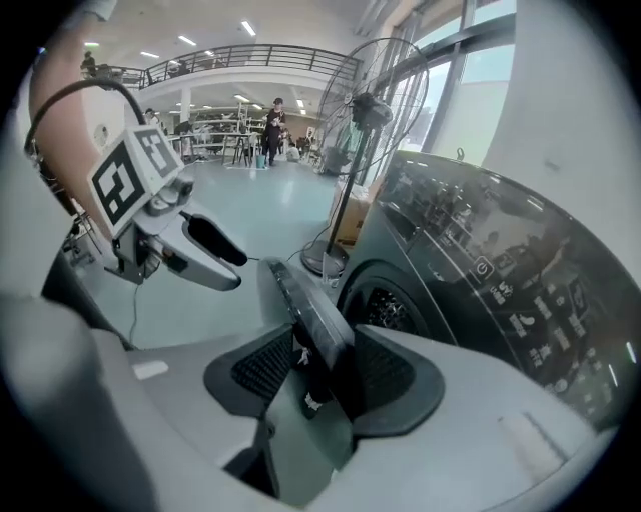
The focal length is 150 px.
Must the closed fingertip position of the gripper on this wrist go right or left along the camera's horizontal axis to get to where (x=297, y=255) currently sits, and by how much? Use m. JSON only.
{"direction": "left", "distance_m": 0.197}

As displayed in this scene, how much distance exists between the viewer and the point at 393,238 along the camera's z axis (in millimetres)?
242

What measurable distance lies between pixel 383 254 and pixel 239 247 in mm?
240

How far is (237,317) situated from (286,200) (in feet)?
5.48

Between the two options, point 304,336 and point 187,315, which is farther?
point 187,315

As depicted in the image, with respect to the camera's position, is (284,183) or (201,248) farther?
(284,183)

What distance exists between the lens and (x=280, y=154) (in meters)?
4.43

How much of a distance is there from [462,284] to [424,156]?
0.19m

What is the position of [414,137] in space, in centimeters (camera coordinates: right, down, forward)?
(114.9, -146.4, 146.1)

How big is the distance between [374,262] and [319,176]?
3745mm

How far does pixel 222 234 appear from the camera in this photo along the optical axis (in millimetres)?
187

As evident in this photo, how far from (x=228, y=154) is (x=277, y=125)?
167.5cm

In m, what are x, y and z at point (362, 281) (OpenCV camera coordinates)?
(0.098, 0.073, 0.371)

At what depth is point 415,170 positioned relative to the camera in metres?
0.20

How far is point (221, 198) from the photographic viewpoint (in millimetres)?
1705

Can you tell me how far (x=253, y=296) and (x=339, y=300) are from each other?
0.60 meters

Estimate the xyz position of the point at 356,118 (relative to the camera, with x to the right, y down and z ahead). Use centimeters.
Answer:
(16.8, -68.9, 61.2)

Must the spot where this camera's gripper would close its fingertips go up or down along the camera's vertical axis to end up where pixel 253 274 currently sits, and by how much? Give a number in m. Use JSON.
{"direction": "down", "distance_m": 0.095}

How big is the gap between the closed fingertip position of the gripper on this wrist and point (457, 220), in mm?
171

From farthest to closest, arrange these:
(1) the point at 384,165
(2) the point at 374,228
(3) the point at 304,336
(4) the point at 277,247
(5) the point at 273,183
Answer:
(5) the point at 273,183 > (1) the point at 384,165 > (4) the point at 277,247 > (2) the point at 374,228 > (3) the point at 304,336

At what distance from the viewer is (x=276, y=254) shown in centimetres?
116.8

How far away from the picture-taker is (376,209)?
32.6 centimetres

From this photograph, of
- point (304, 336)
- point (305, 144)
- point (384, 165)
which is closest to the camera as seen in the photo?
point (304, 336)

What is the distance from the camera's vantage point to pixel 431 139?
119.3 cm

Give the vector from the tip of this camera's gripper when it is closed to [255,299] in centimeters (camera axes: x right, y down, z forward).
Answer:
(-39.5, 22.7, 73.1)

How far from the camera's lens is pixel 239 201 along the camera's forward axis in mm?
1731

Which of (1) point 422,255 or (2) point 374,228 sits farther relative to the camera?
(2) point 374,228
